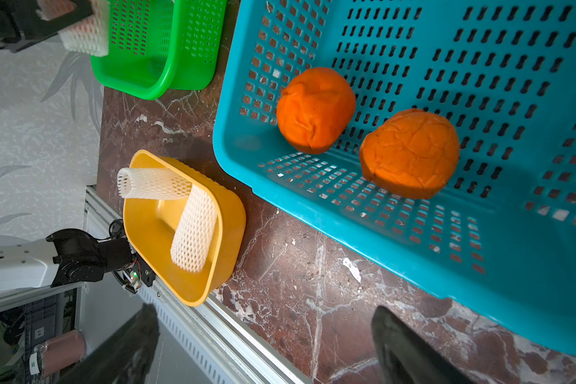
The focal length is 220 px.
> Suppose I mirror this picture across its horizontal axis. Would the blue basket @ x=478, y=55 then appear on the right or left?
Right.
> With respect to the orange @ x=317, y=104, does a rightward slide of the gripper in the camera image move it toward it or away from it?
Toward it.
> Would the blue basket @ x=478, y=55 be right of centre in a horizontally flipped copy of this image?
No.
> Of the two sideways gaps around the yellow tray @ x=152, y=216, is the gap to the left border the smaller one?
Yes.
